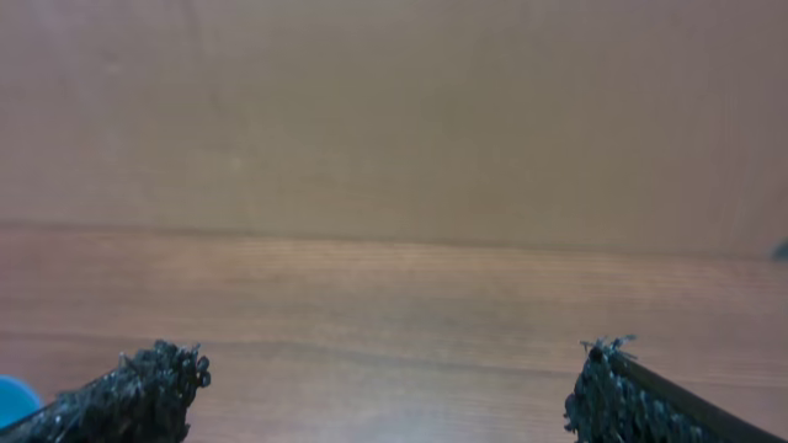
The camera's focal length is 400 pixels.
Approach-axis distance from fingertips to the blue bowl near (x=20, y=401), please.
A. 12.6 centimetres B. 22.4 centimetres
A. 12.6 centimetres
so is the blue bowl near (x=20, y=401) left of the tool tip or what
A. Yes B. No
A. Yes
